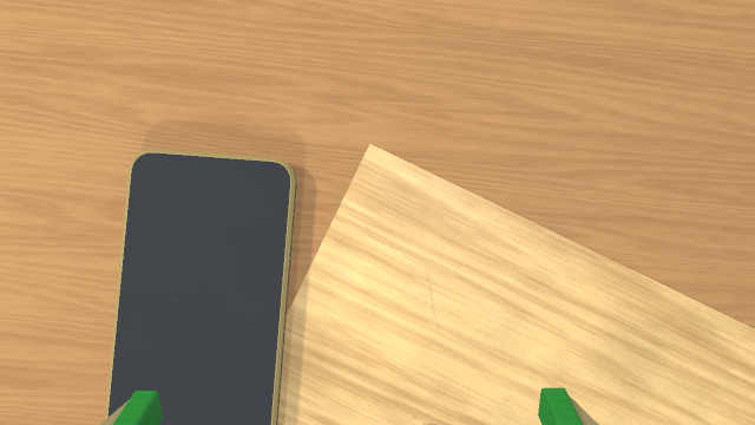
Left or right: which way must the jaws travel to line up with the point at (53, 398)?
left
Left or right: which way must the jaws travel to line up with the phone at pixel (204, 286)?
left
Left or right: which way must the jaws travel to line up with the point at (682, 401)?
right
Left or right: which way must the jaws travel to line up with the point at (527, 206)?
right
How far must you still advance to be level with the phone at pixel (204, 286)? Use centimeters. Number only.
8.0
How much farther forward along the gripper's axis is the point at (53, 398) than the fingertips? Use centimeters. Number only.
6.6
